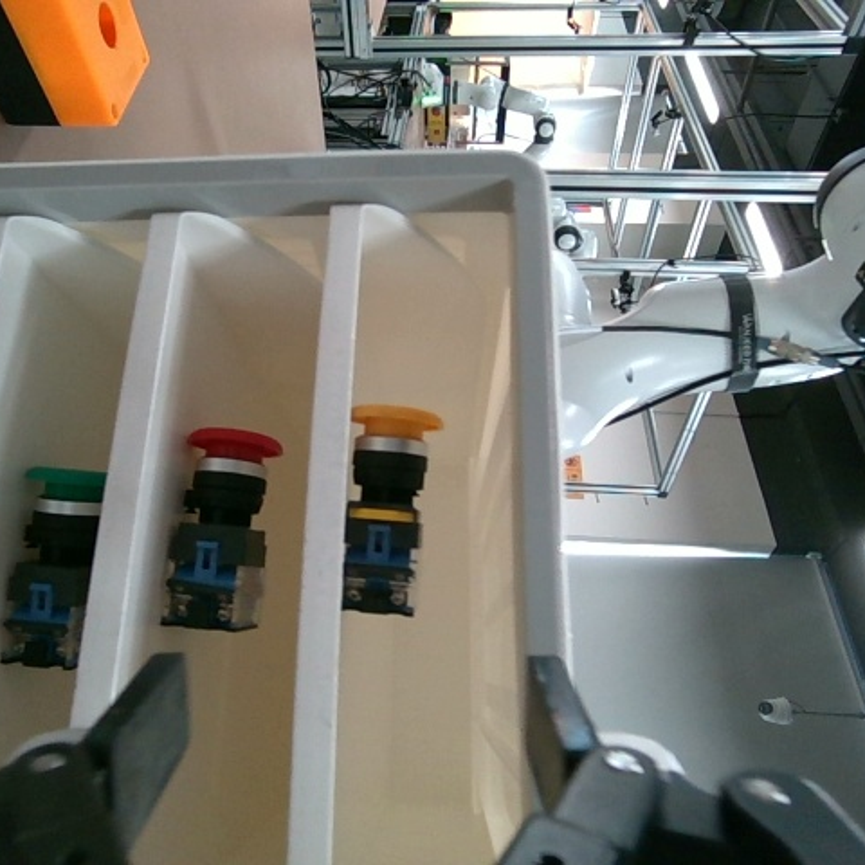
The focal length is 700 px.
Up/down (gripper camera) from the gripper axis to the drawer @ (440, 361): up
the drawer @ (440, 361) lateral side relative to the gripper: right
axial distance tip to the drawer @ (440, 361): 189 millimetres
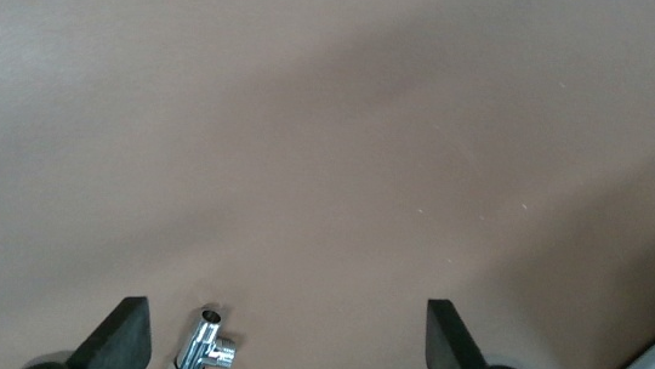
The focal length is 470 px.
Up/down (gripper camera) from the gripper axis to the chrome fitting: down
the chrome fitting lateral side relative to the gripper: left
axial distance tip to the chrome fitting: 163 millimetres
